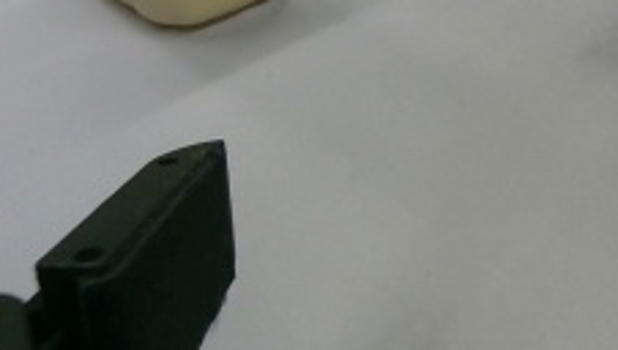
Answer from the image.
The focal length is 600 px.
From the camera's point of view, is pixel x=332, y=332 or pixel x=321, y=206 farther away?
Checking pixel x=321, y=206 against pixel x=332, y=332, the farther from the camera turns out to be pixel x=321, y=206.

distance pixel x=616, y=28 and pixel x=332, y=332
The vector from pixel x=616, y=28 to pixel x=332, y=332 has a length of 24.7 centimeters.

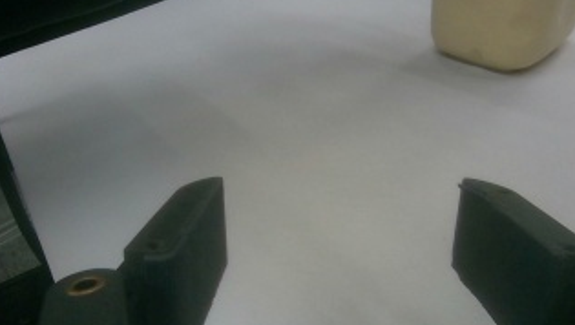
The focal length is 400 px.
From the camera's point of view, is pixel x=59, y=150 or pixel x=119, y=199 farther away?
Checking pixel x=119, y=199 against pixel x=59, y=150, the farther from the camera turns out to be pixel x=59, y=150.

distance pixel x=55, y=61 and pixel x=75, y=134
The vector from pixel x=55, y=61 to pixel x=75, y=134 has a length of 16.4 centimeters.

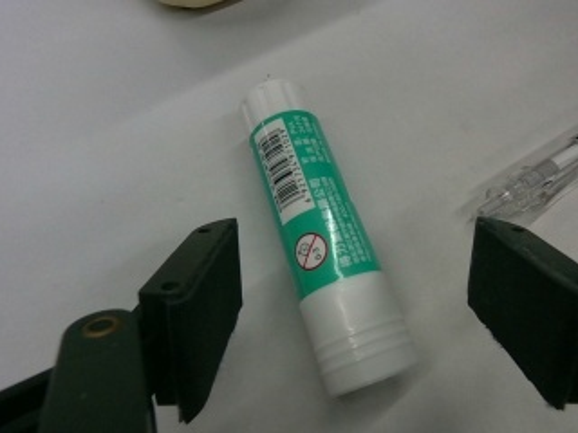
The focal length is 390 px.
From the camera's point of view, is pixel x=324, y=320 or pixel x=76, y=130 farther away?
Checking pixel x=76, y=130 against pixel x=324, y=320, the farther from the camera turns out to be pixel x=76, y=130.

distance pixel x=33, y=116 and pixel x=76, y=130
The vector from pixel x=33, y=116 to pixel x=76, y=130 has a length of 1.8 centimeters.

